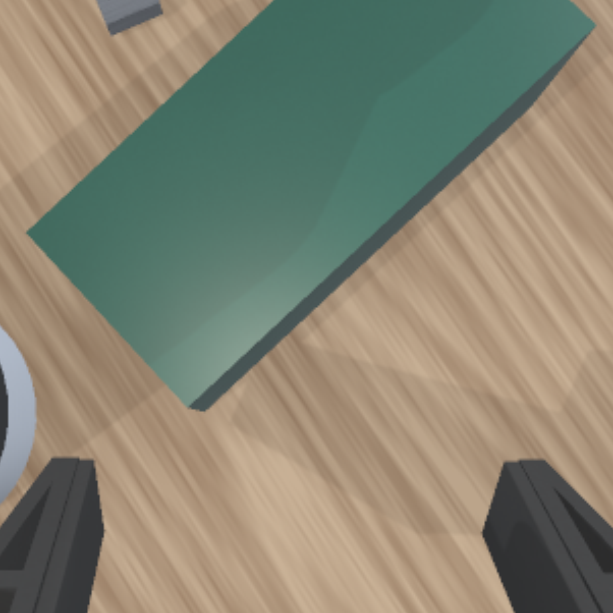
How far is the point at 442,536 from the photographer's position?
133mm

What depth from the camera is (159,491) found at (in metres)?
0.13

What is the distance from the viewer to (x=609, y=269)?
145 mm

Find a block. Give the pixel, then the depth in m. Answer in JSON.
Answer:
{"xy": [312, 137], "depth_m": 0.116}

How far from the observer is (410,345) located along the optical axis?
5.50 inches

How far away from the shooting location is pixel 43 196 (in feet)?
0.47

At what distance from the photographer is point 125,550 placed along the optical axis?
5.08 inches

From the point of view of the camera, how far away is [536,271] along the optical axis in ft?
0.47

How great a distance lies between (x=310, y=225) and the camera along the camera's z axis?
11.4 cm
